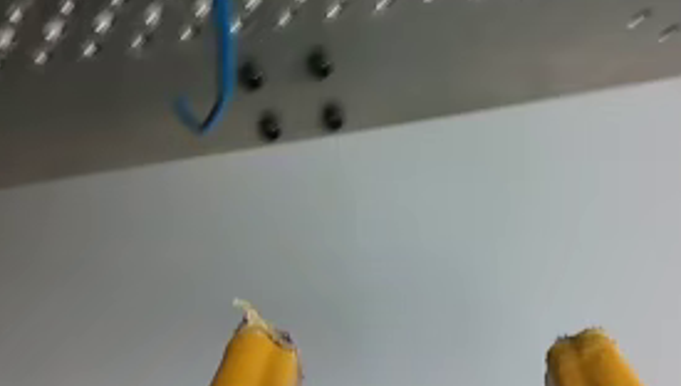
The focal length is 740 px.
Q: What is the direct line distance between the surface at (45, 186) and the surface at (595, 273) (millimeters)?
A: Looks like 356 mm.
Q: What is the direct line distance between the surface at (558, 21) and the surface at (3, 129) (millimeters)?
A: Looks like 247 mm.
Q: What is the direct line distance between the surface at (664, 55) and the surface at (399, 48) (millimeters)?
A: Looks like 122 mm.
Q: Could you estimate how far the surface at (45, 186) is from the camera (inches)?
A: It's 16.7 in away.
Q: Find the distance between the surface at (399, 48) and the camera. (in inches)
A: I'd say 12.8 in.
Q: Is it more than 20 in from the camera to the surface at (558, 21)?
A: no
